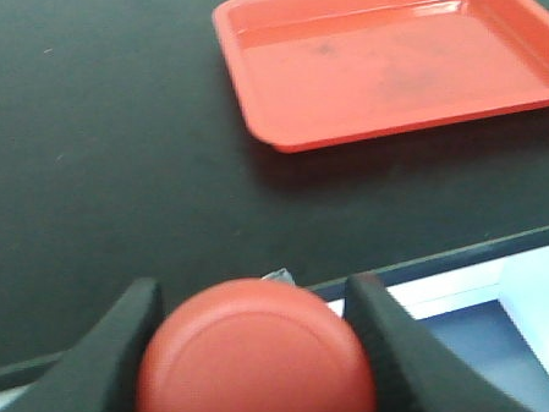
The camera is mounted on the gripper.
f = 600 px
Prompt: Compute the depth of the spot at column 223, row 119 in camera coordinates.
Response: It's about 57.0 cm away.

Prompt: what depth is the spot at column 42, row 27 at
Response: 71.0 cm, roughly.

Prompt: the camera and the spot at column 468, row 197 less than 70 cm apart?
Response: yes

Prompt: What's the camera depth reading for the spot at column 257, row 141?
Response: The camera is 54.4 cm from the spot at column 257, row 141.

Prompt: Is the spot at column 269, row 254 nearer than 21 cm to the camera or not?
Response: no

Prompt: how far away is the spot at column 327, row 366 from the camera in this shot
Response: That's 9.5 cm.

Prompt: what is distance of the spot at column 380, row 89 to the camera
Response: 58.9 cm, roughly.

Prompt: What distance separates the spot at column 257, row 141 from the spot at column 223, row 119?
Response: 4.8 cm or so.

